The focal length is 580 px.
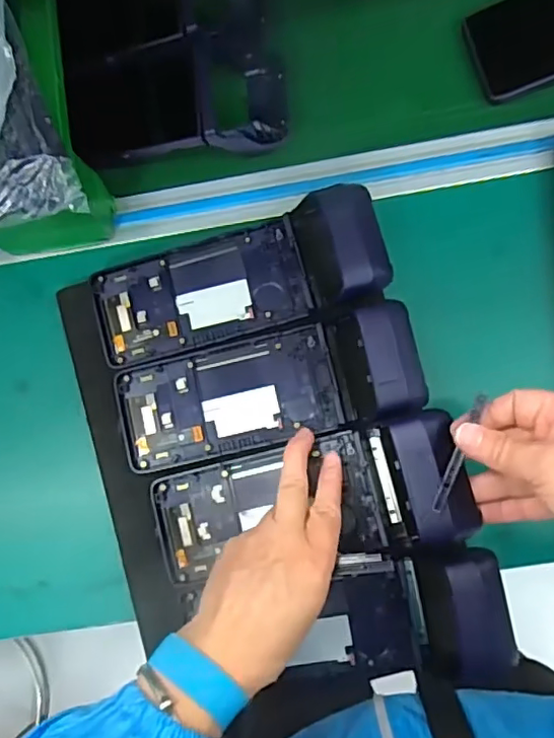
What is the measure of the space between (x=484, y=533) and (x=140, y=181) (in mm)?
405

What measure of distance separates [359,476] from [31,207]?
27.5cm

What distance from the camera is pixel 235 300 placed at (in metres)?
0.45

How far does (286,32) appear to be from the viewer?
49.7 centimetres

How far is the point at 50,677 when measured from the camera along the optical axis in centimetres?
118.9

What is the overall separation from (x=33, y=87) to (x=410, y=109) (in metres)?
0.33

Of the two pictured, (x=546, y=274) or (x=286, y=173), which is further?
(x=286, y=173)

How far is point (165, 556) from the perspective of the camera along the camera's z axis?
43.6 cm

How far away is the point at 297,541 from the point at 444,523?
8.7cm

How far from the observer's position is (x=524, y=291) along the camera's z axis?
0.45 metres

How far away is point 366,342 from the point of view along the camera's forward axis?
39.6 cm

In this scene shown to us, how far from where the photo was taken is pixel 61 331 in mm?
476

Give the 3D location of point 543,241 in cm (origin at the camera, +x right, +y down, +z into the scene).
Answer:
(20.8, -9.9, 45.7)

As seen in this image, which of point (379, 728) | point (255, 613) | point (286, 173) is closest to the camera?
point (255, 613)

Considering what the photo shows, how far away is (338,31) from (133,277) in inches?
11.10

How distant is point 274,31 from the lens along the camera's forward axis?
1.622 ft

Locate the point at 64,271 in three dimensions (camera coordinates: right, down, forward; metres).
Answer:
(-0.174, -0.080, 0.479)

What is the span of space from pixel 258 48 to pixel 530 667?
595 millimetres

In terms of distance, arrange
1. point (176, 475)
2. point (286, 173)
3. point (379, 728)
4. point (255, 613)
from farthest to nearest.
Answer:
point (286, 173) → point (176, 475) → point (379, 728) → point (255, 613)

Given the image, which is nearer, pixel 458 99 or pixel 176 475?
pixel 176 475

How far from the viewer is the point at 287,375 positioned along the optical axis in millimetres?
442

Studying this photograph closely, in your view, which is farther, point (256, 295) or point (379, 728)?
point (256, 295)

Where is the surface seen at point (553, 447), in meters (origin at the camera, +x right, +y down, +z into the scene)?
(0.140, 0.040, 0.296)
